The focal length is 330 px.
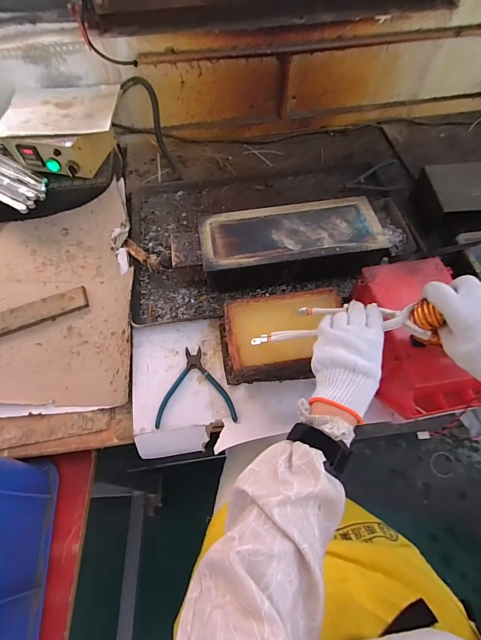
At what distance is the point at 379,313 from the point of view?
42.2 cm

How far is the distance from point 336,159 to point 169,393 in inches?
28.88

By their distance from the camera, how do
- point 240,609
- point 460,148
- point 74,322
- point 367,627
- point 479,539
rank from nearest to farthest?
point 240,609, point 367,627, point 74,322, point 460,148, point 479,539

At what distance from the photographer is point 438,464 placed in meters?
1.248

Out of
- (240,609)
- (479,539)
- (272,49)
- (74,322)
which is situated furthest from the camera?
(479,539)

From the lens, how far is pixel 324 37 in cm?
79.6

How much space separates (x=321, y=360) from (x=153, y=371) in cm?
31.3

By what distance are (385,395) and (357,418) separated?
16.6 centimetres

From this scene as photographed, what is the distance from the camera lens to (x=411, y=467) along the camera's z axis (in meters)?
1.249

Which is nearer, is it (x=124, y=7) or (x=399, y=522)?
(x=124, y=7)

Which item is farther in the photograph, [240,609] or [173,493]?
[173,493]

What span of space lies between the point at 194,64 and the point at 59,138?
38.0cm

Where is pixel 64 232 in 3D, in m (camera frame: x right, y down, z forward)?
(-0.416, -0.208, 0.775)

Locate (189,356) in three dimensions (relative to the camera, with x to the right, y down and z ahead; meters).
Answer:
(-0.091, 0.065, 0.581)

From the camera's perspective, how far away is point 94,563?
1.006 meters

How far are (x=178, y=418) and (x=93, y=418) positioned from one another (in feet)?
0.516

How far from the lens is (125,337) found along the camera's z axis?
1.951 feet

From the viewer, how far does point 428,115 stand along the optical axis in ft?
3.247

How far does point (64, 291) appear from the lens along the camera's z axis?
69.3 centimetres

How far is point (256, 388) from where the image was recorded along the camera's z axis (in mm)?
552

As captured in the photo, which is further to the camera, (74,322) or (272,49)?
(272,49)

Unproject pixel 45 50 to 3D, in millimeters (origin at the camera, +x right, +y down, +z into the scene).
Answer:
(-446, -619, 750)

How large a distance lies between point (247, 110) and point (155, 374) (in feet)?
2.538
